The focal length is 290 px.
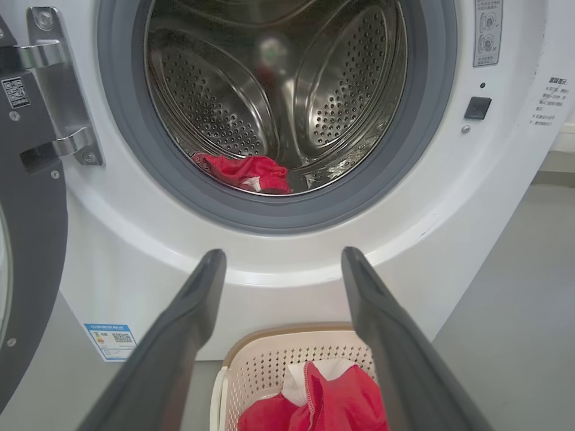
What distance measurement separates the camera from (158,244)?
34.9 centimetres

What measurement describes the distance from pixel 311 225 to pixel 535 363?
54.1 cm

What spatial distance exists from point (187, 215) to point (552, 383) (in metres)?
0.679

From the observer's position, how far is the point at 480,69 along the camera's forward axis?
0.258 metres

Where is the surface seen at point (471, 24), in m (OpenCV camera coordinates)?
(0.154, -0.160, 0.236)

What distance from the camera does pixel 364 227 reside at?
0.362m

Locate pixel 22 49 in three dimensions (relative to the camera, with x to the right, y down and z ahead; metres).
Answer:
(-0.190, -0.119, 0.192)

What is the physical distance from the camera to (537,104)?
264mm

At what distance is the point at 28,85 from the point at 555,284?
1017 millimetres

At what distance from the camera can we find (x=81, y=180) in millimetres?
293

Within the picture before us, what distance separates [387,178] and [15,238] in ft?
1.110

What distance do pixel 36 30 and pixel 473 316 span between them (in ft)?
2.626

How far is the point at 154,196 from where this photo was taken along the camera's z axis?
1.034 ft

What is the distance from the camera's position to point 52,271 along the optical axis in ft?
0.835

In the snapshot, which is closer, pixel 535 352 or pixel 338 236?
pixel 338 236

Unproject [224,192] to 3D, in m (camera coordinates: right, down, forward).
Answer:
(-0.078, -0.028, 0.358)

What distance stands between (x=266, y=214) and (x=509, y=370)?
540mm

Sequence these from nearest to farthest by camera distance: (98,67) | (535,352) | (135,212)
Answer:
(98,67), (135,212), (535,352)

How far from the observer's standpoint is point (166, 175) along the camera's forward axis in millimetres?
301

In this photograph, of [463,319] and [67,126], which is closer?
[67,126]

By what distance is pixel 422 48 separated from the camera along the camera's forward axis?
0.824 ft

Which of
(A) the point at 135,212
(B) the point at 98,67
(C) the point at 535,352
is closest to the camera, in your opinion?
(B) the point at 98,67

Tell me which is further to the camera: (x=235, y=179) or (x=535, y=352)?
(x=535, y=352)
